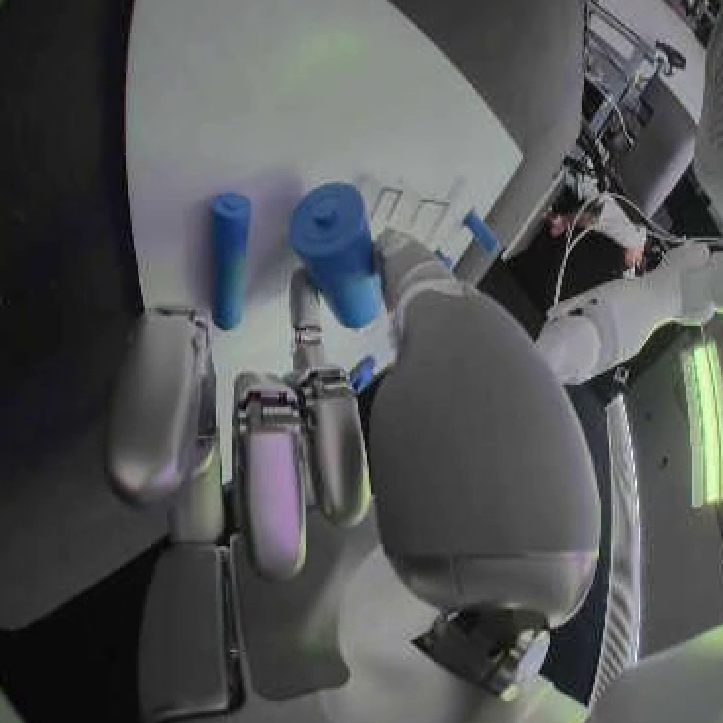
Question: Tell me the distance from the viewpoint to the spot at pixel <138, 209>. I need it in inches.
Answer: Roughly 2.5 inches from the viewpoint.

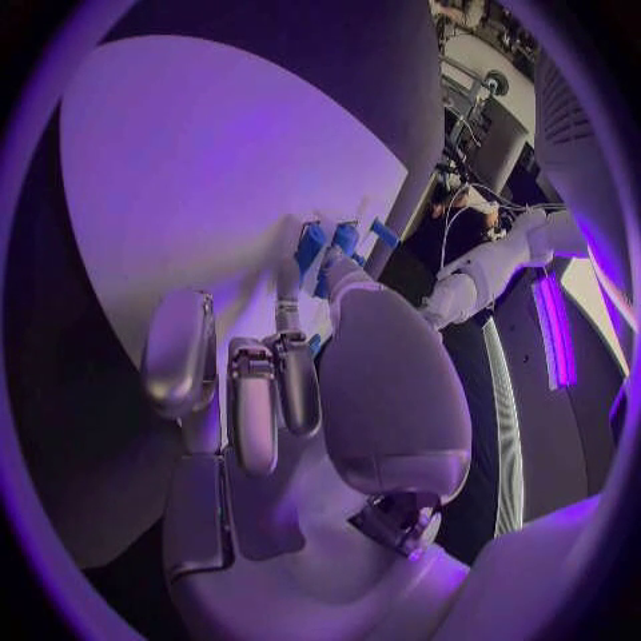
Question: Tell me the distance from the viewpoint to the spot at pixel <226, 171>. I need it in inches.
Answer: Roughly 2.5 inches from the viewpoint.

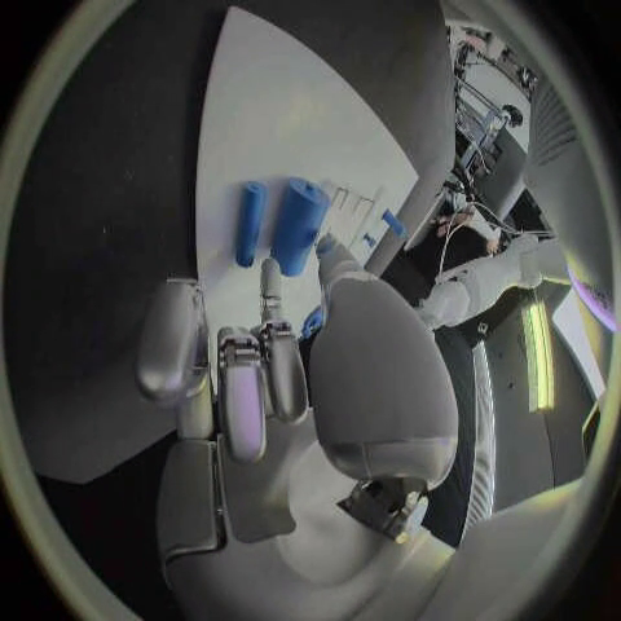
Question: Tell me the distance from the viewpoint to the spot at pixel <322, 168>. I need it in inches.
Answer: Roughly 5.0 inches from the viewpoint.

